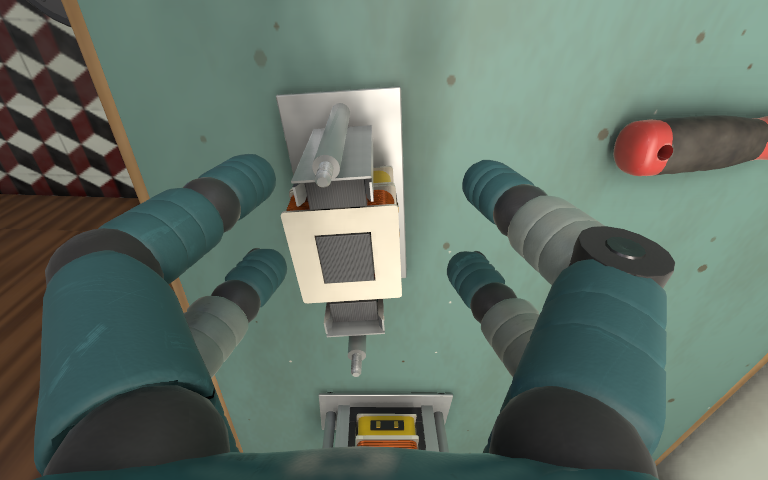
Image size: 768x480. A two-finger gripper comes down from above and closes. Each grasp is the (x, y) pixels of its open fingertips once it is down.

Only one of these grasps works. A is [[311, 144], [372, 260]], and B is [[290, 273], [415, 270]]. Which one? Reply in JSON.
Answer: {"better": "B", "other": "finger_hits_object"}

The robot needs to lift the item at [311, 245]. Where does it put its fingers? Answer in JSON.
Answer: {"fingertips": [[282, 231], [415, 223]]}

